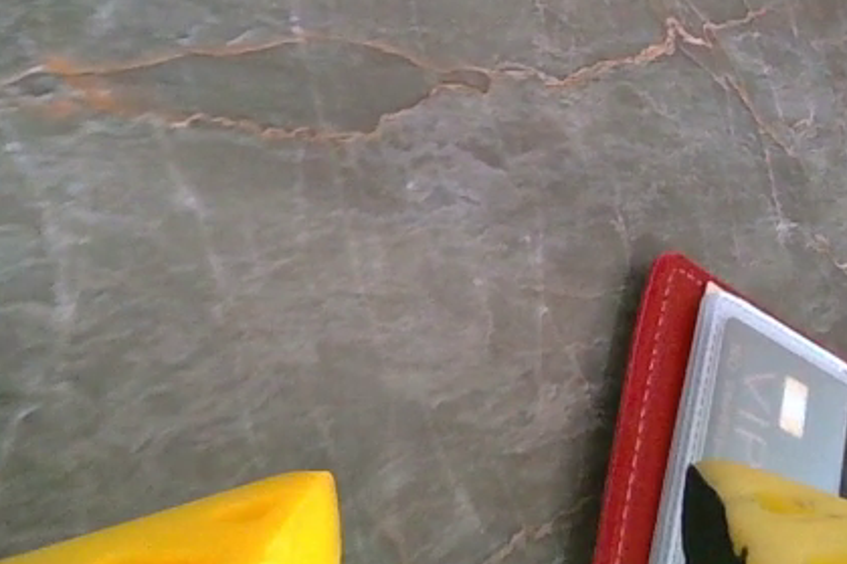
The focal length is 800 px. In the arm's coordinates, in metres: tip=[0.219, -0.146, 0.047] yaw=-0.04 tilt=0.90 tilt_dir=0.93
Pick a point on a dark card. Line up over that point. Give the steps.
Dark card: at (781, 411)
Going straight down, the gripper lands at: (373, 486)
Offset right in the image ≈ 0.083 m
Offset up in the image ≈ 0.010 m
Image right, in the arm's axes = (cos(yaw), sin(yaw)) = (cos(-0.04), sin(-0.04)) = (0.999, -0.040)
Image up, in the arm's axes = (-sin(yaw), cos(yaw)) = (0.040, 0.999)
Move = offset right · image right + offset up · image up = 0.083 · (0.999, -0.040) + 0.010 · (0.040, 0.999) = (0.083, 0.007) m
New position = tip + move = (0.219, -0.146) + (0.083, 0.007) = (0.302, -0.139) m
Length of the move = √(0.083² + 0.007²) = 0.083 m
Lined up to begin with (within 0.02 m)? 0.083 ≥ 0.02, so no
